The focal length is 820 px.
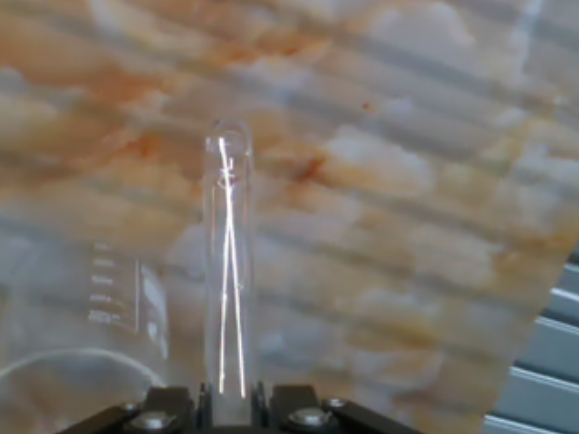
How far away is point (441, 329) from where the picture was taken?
522 millimetres

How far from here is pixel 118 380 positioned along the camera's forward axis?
1.167 feet

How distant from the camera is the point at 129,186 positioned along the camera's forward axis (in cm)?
44.4

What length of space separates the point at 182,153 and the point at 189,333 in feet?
0.380

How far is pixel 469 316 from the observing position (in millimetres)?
521

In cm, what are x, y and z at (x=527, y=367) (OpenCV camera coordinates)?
(15.3, 9.7, 54.7)

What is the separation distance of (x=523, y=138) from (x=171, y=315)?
0.746 ft

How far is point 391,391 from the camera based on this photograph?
1.760 ft

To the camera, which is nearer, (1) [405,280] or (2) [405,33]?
(2) [405,33]

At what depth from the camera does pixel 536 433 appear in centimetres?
57.4

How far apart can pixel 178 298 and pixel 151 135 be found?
0.339 feet

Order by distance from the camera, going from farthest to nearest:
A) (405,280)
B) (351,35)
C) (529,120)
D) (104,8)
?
1. (405,280)
2. (529,120)
3. (351,35)
4. (104,8)

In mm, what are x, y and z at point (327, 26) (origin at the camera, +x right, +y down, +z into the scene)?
(20, -99, 424)

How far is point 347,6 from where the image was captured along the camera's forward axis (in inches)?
16.57

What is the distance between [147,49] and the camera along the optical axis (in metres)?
0.413

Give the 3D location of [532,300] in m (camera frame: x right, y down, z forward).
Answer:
(0.151, 0.051, 0.523)

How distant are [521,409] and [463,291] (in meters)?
0.107

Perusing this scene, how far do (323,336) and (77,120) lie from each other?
0.659ft

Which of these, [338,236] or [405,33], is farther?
[338,236]

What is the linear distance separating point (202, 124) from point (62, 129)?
7.4 centimetres

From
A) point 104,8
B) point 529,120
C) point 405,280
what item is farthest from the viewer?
point 405,280

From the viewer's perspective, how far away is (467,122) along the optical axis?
0.461m

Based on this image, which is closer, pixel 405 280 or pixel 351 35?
pixel 351 35
